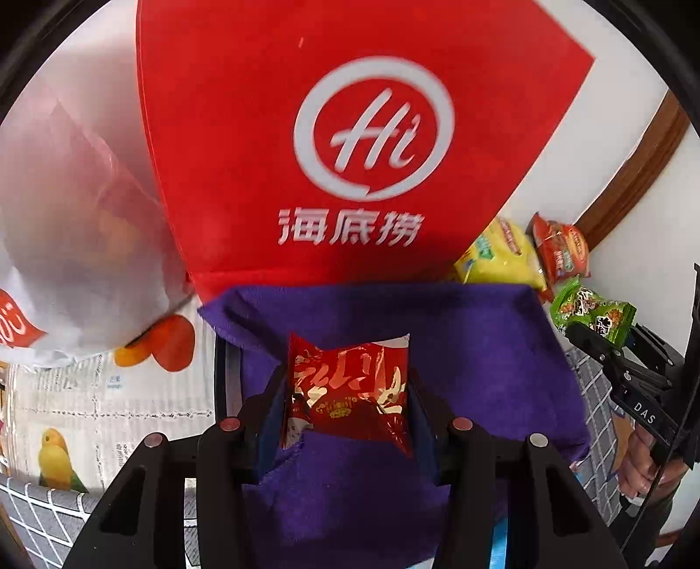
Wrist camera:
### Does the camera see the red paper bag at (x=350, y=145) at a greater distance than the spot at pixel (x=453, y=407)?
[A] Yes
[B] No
[B] No

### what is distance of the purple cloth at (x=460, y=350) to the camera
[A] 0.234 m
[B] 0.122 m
[A] 0.234 m

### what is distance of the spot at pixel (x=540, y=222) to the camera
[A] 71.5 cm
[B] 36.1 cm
[B] 36.1 cm

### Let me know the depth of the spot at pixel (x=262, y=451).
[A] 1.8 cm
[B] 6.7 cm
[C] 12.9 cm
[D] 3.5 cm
[B] 6.7 cm

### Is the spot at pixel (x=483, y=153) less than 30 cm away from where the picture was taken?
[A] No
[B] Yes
[B] Yes

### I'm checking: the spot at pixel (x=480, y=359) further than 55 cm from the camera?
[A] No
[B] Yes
[A] No

